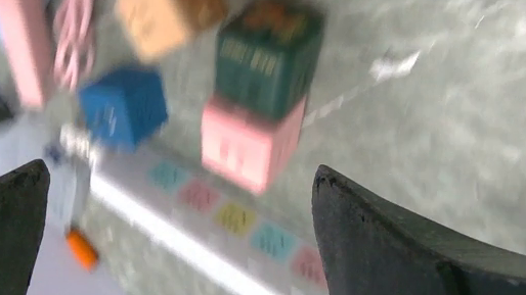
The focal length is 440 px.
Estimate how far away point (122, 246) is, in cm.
65.4
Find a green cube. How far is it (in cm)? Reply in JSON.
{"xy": [270, 40], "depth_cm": 28.0}
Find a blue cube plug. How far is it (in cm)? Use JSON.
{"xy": [122, 101], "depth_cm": 39.8}
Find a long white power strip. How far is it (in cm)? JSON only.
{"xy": [246, 252], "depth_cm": 38.7}
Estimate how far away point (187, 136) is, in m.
0.456
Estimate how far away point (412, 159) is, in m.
0.319
